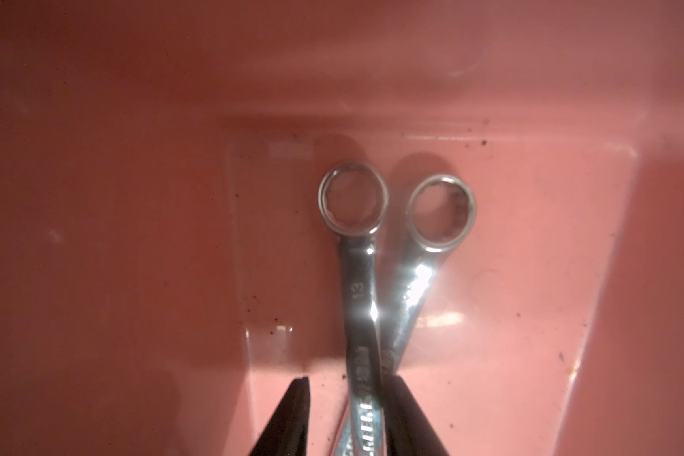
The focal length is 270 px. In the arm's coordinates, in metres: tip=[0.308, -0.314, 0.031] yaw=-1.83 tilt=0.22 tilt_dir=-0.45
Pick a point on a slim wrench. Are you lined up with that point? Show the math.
Slim wrench: pixel (423, 255)
Where the gripper would land: (350, 380)
Gap right in the picture ≈ 0.026 m
Gap up in the picture ≈ 0.042 m
Picture right, in the arm's axes = (cos(yaw), sin(yaw)) = (cos(-1.83), sin(-1.83)) = (-0.256, -0.967)
Picture up, in the arm's axes = (-sin(yaw), cos(yaw)) = (0.967, -0.256)
Move = gap right × picture right + gap up × picture up = 0.026 × (-0.256, -0.967) + 0.042 × (0.967, -0.256) = (0.034, -0.036) m
Goal = tip + move = (0.308, -0.314) + (0.034, -0.036) = (0.342, -0.350) m
Distance to move = √(0.034² + (-0.036)²) = 0.050 m
Lined up (within 0.02 m)? 0.050 ≥ 0.02, so no
